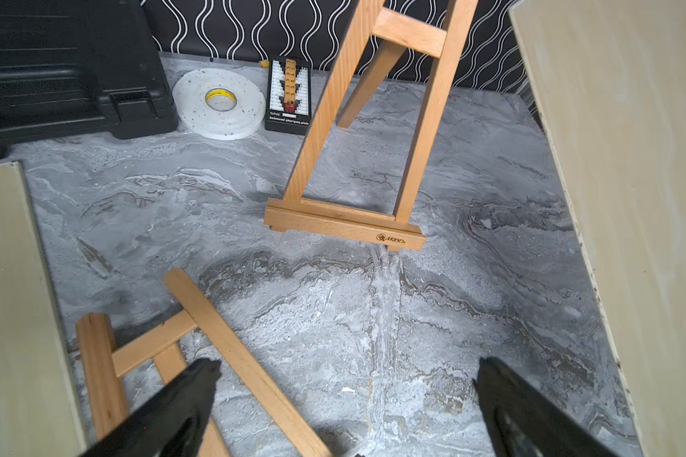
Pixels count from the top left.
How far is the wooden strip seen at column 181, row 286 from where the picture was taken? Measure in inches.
10.1 inches, roughly.
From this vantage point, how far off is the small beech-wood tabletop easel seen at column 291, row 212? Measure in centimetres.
It's roughly 29.7 centimetres from the lens.
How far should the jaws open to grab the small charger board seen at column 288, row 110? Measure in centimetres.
It measures about 6.4 centimetres.
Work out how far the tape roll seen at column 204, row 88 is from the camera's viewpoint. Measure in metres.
Depth: 0.393 metres.
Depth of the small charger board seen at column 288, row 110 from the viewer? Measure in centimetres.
41.0 centimetres from the camera.
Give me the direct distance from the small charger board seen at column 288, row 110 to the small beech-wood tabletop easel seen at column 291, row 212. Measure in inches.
About 7.3 inches.
